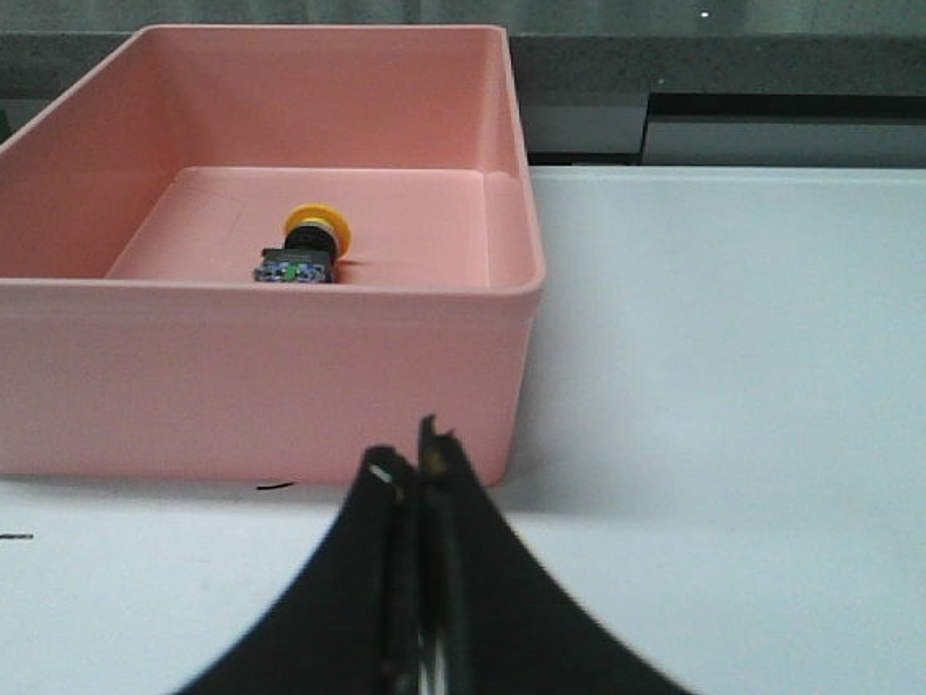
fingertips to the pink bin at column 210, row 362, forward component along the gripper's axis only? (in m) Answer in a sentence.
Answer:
The approach-axis offset between the TCP and the pink bin at column 210, row 362 is 0.160 m.
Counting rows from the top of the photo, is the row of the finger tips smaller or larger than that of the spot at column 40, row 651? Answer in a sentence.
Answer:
The row number is smaller for the finger tips.
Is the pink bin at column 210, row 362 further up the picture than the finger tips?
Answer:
Yes.
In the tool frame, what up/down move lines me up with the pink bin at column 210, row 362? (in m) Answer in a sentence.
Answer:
The up/down move of the end effector in its own frame that lines it up with the pink bin at column 210, row 362 is 0.055 m down.
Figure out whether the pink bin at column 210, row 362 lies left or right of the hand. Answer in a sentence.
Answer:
To center on the pink bin at column 210, row 362, the arm must translate left.
